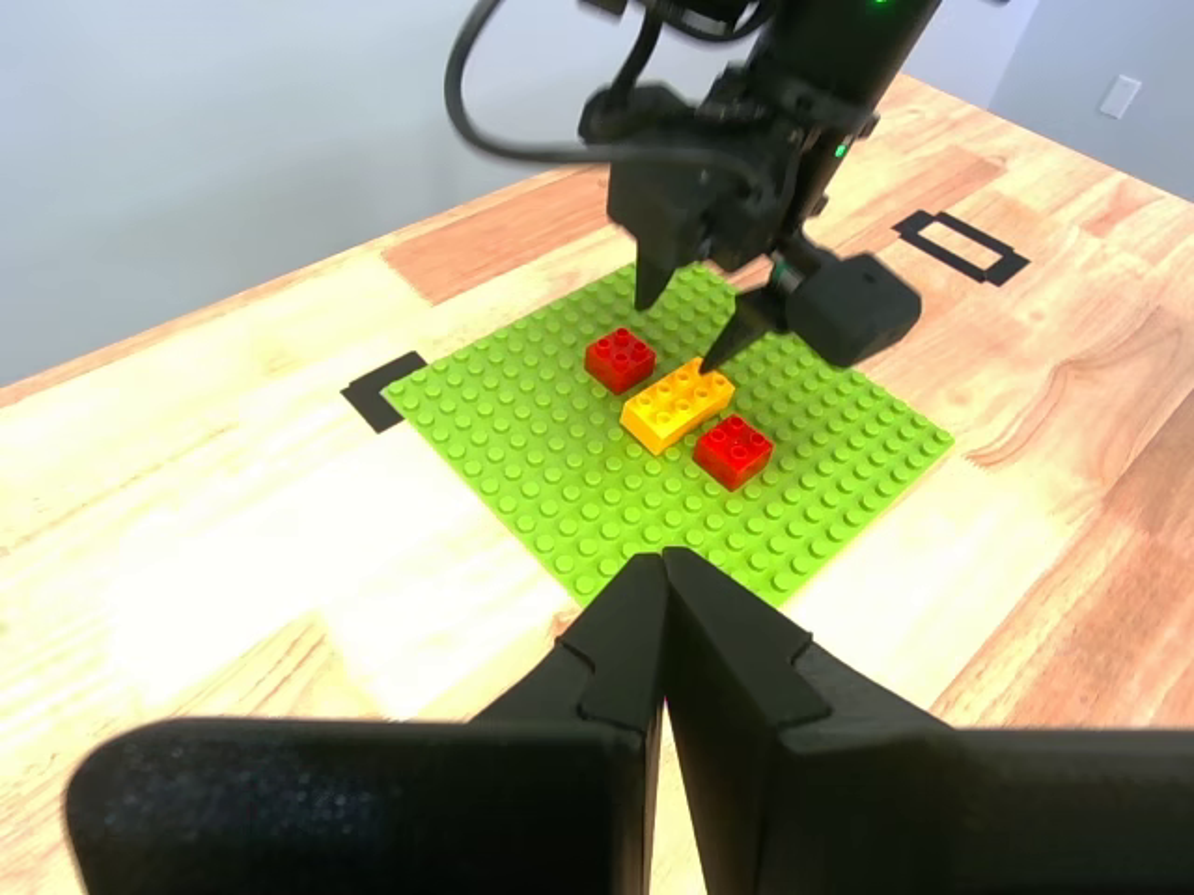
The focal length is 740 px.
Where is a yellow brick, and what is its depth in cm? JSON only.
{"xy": [665, 411], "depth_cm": 42.3}
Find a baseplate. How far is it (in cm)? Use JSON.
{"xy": [512, 409], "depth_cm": 44.4}
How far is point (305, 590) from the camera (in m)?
0.360
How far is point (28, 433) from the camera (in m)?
0.408
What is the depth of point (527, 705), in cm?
6.0
